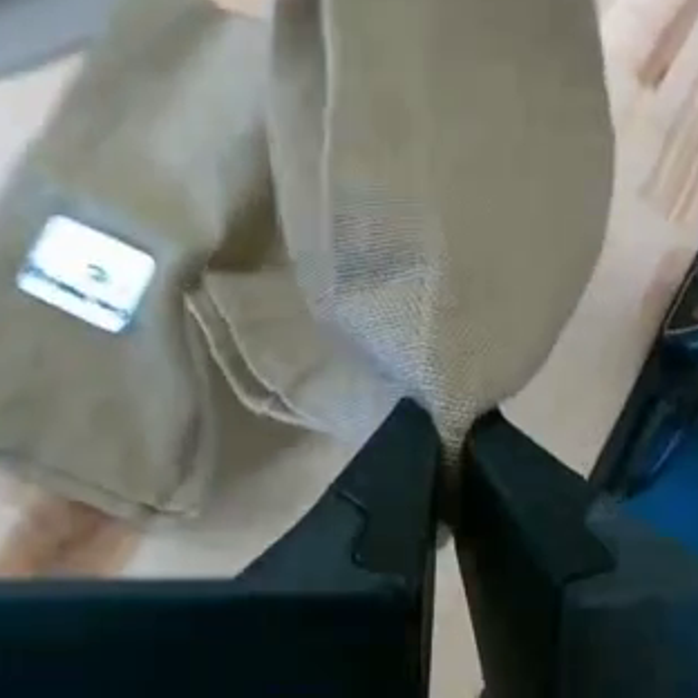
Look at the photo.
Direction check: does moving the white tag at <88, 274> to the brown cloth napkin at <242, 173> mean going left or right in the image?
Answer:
right
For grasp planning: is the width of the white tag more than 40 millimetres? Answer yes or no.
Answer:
yes
